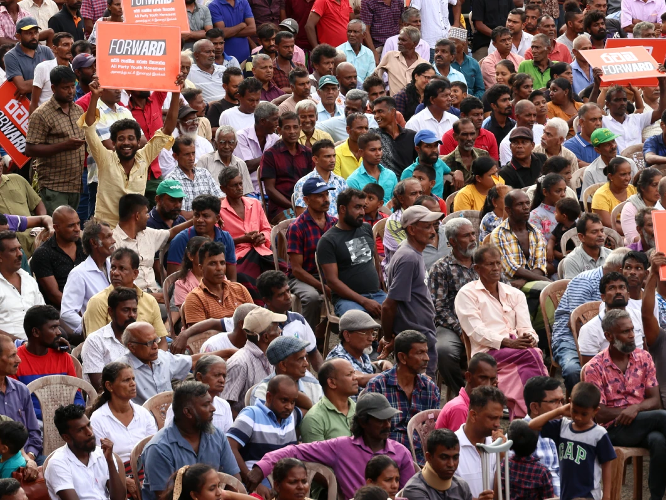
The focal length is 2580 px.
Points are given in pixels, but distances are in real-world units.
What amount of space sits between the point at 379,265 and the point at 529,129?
4.20 meters

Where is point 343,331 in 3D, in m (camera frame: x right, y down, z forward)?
(0.07, 0.55, 17.59)

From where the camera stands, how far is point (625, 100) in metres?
27.8

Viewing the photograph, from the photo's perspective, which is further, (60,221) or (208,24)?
(208,24)

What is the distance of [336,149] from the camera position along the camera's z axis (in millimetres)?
25360

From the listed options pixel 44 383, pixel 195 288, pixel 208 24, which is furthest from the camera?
pixel 208 24

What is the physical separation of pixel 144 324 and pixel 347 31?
644 inches

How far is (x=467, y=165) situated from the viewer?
2549 centimetres

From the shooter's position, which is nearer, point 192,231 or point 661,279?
point 661,279

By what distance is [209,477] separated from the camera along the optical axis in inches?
525

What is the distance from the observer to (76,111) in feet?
78.6

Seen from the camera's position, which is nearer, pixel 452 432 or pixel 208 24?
pixel 452 432

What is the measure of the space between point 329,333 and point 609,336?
4.55 metres

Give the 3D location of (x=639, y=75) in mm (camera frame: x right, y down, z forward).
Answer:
(3348, -1910, 28138)

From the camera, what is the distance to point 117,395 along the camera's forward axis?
15.8 m

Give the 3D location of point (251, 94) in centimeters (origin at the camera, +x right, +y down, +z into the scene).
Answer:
(-84, -161, 2668)

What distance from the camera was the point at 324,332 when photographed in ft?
70.7

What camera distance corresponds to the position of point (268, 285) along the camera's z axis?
18.4m

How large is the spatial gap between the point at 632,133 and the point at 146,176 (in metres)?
6.75

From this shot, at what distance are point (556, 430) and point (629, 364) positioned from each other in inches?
72.2

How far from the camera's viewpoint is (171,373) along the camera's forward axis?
1724cm

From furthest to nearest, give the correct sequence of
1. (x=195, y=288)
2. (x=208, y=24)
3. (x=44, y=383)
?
(x=208, y=24) > (x=195, y=288) > (x=44, y=383)

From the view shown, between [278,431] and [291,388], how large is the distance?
270 mm
